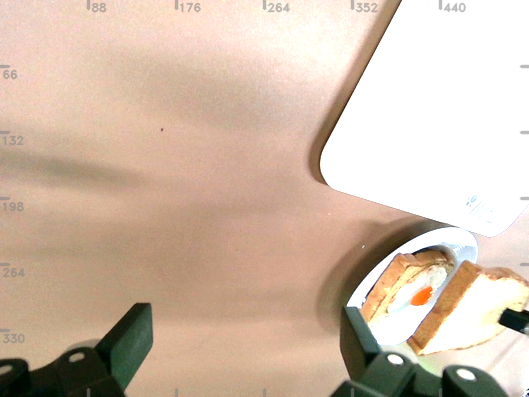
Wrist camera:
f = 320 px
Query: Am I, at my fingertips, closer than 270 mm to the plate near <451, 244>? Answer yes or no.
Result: no
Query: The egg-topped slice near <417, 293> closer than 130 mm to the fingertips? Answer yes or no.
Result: no
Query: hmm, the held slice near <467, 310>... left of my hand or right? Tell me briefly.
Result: Right, judging by the image.
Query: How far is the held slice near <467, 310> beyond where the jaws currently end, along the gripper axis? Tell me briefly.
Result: Roughly 190 mm.
